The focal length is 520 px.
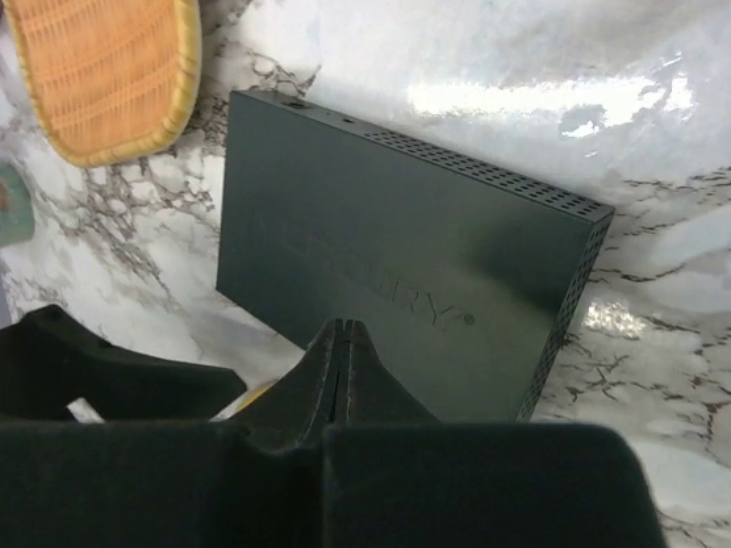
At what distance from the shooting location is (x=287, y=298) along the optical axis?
22.9 cm

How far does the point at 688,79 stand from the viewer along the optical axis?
0.137 metres

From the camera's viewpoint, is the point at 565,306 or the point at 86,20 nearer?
the point at 565,306

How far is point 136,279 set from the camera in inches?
14.68

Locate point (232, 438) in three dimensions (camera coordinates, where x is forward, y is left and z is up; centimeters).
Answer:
(3.9, 1.0, -1.2)

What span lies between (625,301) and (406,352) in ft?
0.250

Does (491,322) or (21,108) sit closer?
(491,322)

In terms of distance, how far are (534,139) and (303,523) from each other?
14.6cm

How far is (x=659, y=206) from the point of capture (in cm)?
15.0

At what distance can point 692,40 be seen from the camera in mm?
134

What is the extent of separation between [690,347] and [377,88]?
0.462 feet

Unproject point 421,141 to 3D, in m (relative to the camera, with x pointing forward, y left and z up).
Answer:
(0.191, -0.021, 0.049)

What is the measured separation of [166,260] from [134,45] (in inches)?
5.15

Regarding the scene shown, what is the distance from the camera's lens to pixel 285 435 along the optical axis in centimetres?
7.1

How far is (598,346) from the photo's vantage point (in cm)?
17.2

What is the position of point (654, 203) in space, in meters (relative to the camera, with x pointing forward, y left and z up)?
(0.151, -0.085, 0.021)

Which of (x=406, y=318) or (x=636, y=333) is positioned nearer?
(x=636, y=333)

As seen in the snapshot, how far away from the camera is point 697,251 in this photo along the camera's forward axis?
0.147 metres

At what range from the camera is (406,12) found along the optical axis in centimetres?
18.4

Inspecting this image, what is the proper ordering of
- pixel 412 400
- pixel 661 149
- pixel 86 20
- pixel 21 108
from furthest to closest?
pixel 21 108 → pixel 86 20 → pixel 661 149 → pixel 412 400

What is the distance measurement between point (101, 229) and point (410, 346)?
0.974 ft

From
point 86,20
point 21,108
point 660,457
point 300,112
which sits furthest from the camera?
point 21,108

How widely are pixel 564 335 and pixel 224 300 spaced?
0.200 metres
